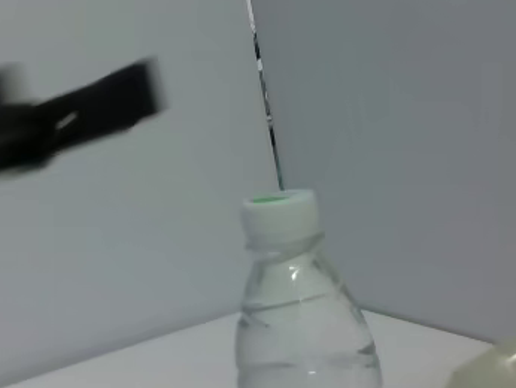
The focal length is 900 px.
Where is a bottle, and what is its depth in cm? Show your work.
Position in the image: (310, 387)
Endpoints: (237, 358), (370, 335)
Apparent size = √((370 − 237)² + (358 − 335)²) = 135 px
True size ≈ 5.5 cm
Depth = focal length × true size / apparent size = 900 × 5.5 / 135 = 36.7 cm
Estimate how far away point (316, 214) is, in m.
0.364
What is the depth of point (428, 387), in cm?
62.3
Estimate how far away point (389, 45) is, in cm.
71.2
